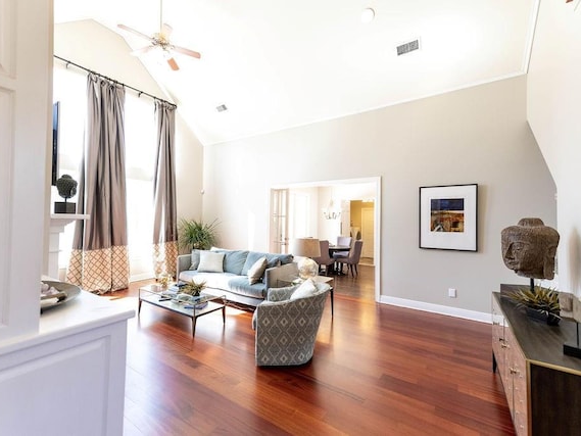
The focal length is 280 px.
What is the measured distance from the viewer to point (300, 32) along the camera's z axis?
3977 millimetres

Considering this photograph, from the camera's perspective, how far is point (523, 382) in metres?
1.46

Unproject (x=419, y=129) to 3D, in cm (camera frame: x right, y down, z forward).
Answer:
(203, -141, 448)

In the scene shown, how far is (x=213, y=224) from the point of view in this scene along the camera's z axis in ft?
22.8

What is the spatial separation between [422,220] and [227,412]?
3.72m

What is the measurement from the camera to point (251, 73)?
194 inches

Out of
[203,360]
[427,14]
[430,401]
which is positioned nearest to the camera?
[430,401]

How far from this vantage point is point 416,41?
12.2 feet

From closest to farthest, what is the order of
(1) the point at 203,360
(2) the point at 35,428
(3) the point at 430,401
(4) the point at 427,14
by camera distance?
(2) the point at 35,428
(3) the point at 430,401
(1) the point at 203,360
(4) the point at 427,14

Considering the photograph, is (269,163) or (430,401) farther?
(269,163)

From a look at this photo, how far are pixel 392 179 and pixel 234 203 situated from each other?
365 centimetres

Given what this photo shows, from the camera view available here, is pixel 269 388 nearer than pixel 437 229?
Yes

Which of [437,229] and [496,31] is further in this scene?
[437,229]

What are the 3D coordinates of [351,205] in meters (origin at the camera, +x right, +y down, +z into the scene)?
(2.24, -0.45, 10.37)

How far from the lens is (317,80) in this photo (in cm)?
471

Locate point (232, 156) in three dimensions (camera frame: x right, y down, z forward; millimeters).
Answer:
(-1429, -1491, 6697)

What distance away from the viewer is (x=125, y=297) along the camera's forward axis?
4.67m

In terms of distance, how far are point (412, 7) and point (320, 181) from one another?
2.88 meters

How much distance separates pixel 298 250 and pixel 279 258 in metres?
0.58

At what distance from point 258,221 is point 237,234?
2.42ft

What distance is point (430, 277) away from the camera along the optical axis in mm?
4344

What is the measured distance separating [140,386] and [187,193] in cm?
523

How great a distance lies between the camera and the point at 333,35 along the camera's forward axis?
389 cm
